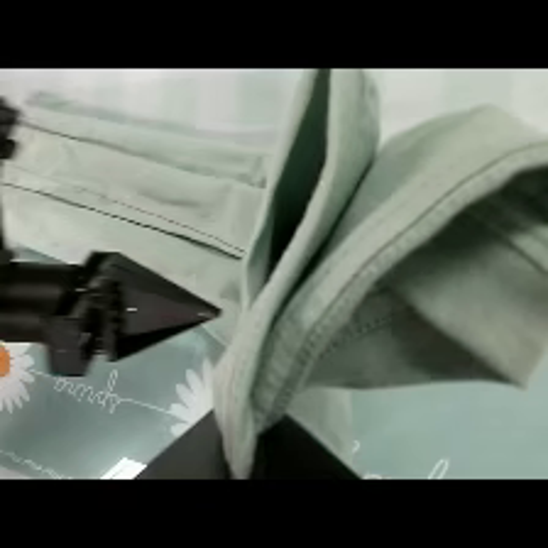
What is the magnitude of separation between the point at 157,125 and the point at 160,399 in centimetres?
25.8

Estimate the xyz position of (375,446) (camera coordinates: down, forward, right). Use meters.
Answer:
(0.107, 0.423, 0.104)

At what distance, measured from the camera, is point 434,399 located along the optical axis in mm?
396

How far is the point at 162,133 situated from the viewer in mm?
496

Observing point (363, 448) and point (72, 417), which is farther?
point (72, 417)

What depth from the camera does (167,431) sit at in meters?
0.552

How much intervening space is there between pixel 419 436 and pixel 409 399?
2.7 cm

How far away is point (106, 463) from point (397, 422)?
334mm

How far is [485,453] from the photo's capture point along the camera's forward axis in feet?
1.250

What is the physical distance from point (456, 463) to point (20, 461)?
520 millimetres

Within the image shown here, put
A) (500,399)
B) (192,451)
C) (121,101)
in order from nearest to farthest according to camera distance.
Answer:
(192,451) < (500,399) < (121,101)

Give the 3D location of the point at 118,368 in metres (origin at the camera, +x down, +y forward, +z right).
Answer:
(0.066, 0.579, -0.123)

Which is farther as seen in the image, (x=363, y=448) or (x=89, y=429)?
(x=89, y=429)

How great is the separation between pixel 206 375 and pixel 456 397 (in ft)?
0.720

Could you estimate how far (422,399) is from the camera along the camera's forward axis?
1.315 ft

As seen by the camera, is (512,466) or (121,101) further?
(121,101)

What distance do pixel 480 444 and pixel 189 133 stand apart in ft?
1.091

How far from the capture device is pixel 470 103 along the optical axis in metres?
0.358

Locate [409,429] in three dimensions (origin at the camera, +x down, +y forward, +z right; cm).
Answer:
(9.1, 40.8, 12.5)

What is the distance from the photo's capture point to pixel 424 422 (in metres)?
0.402

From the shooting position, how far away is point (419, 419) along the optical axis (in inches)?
15.88

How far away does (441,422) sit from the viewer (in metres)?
0.395

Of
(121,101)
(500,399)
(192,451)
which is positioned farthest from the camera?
(121,101)
